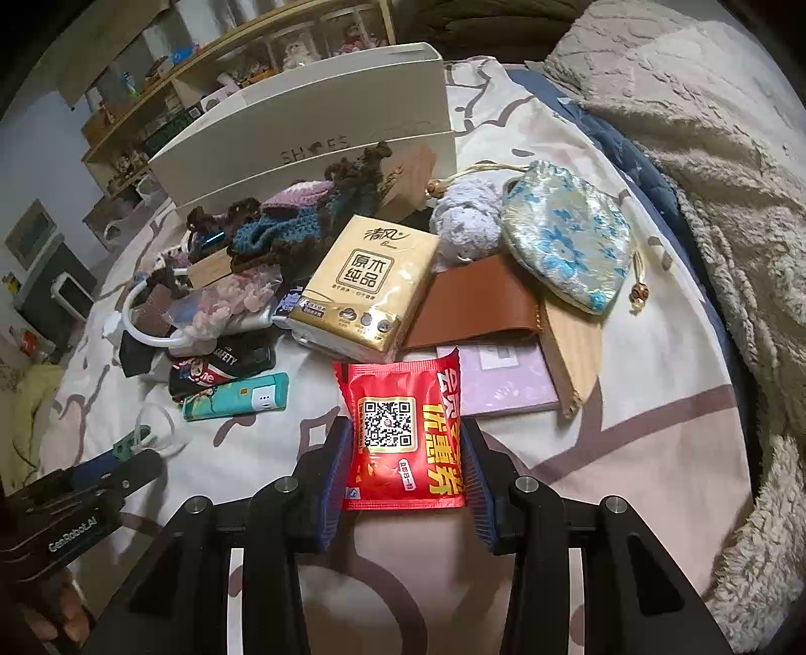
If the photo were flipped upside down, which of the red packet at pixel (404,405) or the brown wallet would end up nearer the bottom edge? the brown wallet
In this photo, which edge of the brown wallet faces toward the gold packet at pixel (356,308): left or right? left
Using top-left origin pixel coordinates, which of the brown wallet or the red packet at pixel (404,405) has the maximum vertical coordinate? the red packet
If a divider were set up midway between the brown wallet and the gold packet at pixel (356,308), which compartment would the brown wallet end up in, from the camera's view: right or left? right
